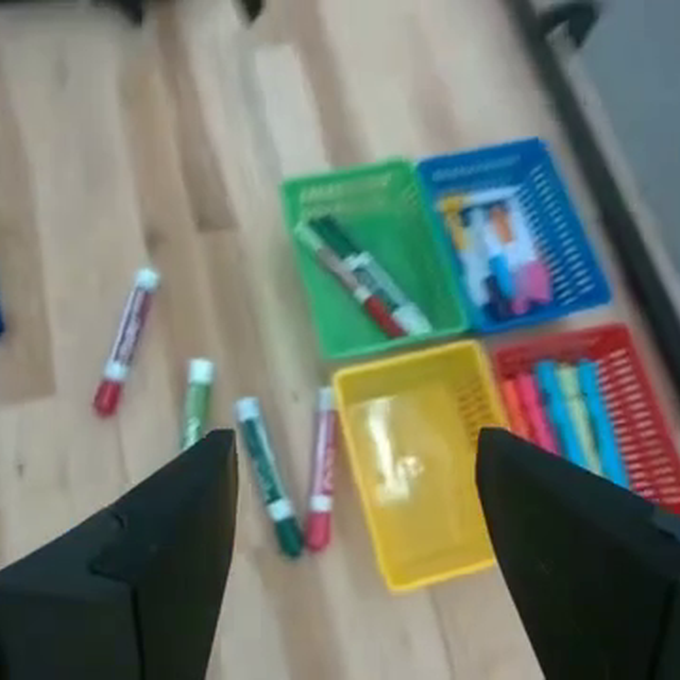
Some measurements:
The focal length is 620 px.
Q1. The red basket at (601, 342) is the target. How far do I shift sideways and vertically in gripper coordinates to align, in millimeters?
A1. 218 to the right / 106 down

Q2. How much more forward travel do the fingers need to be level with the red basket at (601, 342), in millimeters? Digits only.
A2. 338

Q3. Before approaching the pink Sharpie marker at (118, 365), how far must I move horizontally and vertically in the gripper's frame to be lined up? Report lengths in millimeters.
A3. 149 to the left / 125 down

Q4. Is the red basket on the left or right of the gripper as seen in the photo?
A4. right

